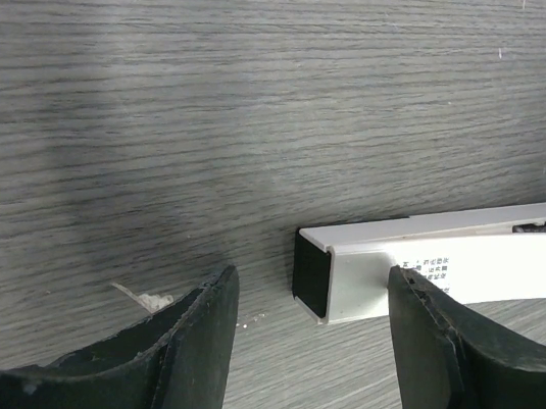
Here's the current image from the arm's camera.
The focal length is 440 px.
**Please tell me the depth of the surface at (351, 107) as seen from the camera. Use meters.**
approx. 0.156 m

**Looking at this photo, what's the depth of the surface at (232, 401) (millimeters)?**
approx. 170 mm

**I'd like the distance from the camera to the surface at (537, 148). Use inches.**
approx. 8.0 in

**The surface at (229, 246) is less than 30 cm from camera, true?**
yes

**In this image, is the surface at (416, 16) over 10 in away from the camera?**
no

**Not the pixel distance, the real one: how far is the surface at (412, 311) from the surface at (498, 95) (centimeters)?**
approx. 12.5 cm

